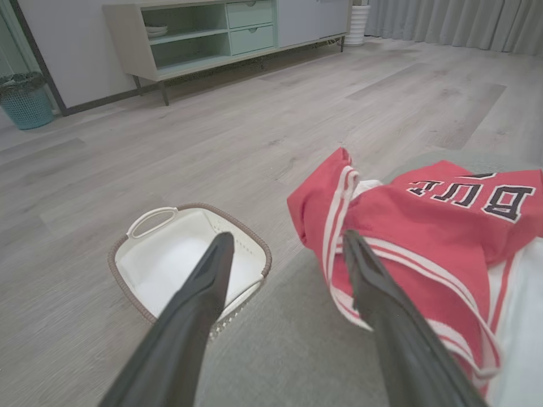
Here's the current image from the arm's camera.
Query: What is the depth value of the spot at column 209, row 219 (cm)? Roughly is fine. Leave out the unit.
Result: 65
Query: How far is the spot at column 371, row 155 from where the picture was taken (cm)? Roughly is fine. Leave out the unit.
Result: 109
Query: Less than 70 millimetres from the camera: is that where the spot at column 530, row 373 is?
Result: Nope
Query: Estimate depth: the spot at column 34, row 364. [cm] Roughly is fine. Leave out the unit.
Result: 53
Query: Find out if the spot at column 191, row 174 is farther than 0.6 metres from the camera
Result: Yep
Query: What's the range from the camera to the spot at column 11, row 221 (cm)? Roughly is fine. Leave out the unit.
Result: 90
